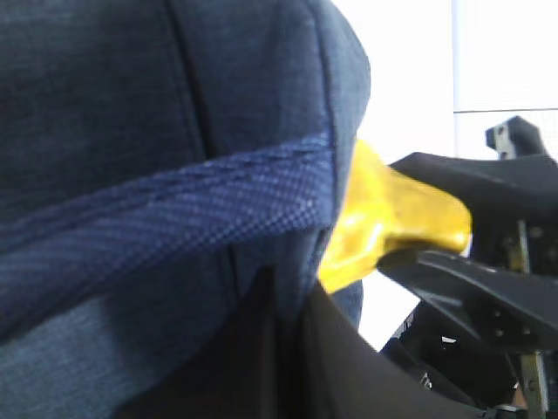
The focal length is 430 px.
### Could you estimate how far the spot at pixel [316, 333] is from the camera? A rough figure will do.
Somewhere near 8 cm.

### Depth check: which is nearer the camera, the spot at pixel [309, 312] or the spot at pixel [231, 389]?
I'd say the spot at pixel [231, 389].

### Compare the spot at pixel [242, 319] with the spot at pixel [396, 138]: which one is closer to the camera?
The spot at pixel [242, 319] is the nearer one.

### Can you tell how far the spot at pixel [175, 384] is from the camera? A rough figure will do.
Somewhere near 7 cm.

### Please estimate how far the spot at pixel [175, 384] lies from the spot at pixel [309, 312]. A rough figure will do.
~4 cm

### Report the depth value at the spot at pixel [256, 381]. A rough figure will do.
About 7 cm.

